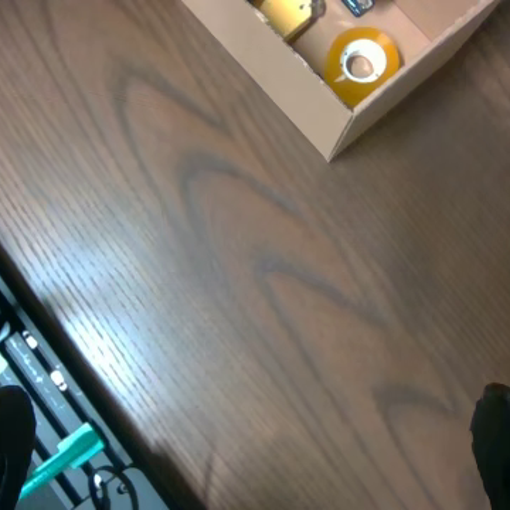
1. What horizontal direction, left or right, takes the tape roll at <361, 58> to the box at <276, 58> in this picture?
Left
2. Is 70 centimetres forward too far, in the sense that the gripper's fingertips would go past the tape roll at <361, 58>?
Yes
